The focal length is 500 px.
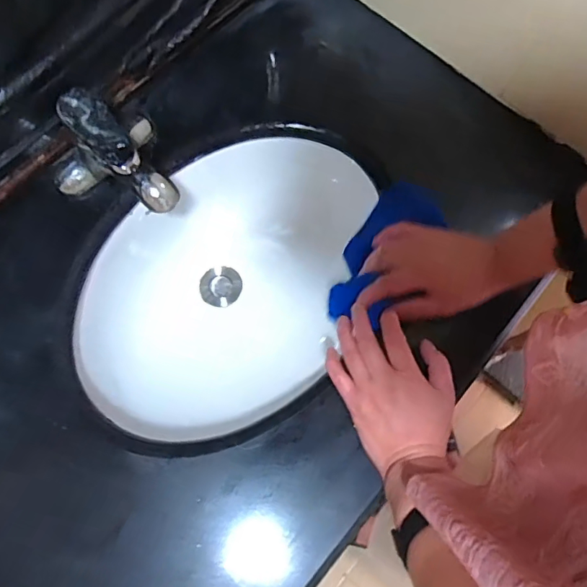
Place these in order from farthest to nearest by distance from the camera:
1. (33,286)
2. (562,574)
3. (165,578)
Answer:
(33,286), (165,578), (562,574)

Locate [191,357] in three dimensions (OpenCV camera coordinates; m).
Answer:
(-0.140, 0.087, 0.681)

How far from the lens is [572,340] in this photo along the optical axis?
0.367 meters

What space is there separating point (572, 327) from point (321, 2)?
560 mm

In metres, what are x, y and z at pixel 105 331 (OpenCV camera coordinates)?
(-0.242, 0.049, 0.640)

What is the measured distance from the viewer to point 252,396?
65.8cm

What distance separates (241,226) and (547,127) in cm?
42.1

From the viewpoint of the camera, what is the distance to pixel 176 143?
613 mm

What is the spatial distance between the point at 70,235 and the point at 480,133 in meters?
0.518

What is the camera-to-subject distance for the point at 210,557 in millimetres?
480

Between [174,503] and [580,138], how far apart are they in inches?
23.93

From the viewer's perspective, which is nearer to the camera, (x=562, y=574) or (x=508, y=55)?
(x=562, y=574)

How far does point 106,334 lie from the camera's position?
63.9 cm

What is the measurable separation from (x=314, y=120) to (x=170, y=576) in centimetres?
53.8

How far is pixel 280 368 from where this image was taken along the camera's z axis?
67.9 cm

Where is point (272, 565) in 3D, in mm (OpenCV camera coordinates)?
(-20, 259, 473)

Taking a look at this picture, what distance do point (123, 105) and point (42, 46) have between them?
0.417 feet

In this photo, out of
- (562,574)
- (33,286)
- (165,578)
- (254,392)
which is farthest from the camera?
(254,392)

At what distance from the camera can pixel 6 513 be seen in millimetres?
477

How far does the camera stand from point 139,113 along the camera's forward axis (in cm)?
60.7

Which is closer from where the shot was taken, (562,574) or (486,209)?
(562,574)

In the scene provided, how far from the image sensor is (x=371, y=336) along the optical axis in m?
0.495

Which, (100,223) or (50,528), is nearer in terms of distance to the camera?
(50,528)
